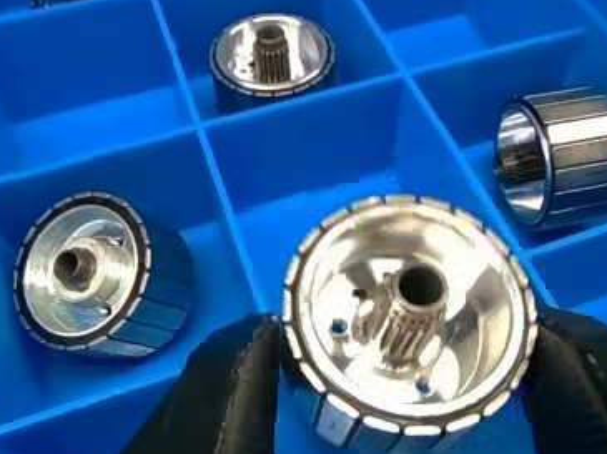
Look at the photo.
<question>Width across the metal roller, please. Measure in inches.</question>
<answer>1.5 inches</answer>
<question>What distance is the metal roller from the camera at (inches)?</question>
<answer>3.9 inches</answer>
